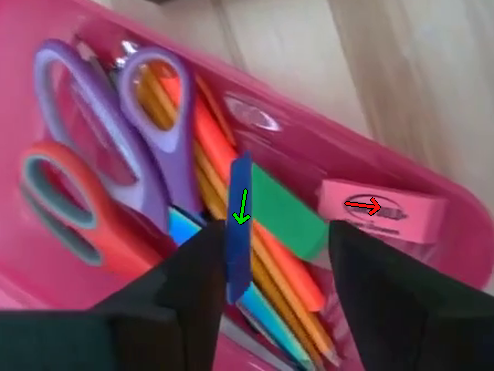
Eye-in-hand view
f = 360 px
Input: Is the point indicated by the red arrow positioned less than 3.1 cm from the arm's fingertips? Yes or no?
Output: No
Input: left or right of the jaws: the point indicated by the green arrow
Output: Left
